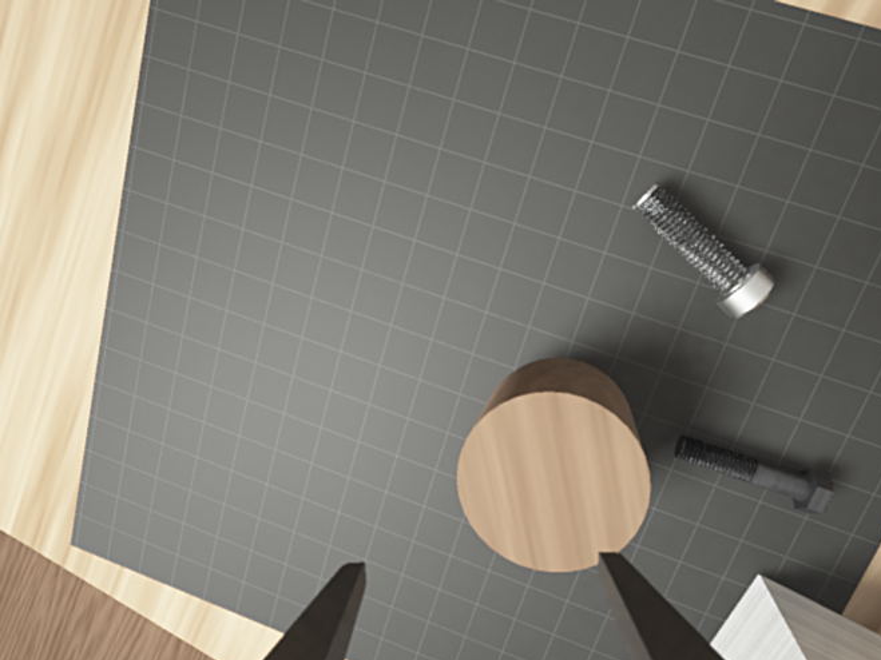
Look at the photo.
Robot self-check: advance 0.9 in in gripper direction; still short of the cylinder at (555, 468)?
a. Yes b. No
a. Yes
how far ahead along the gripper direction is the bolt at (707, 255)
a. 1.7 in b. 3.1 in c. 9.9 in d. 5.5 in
b. 3.1 in
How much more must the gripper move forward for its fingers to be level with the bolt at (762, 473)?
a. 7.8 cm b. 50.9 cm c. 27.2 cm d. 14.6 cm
a. 7.8 cm
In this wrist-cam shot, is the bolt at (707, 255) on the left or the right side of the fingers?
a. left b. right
b. right
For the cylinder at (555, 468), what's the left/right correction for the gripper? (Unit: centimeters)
Right: 2.0 cm
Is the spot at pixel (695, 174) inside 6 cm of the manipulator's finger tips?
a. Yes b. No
b. No
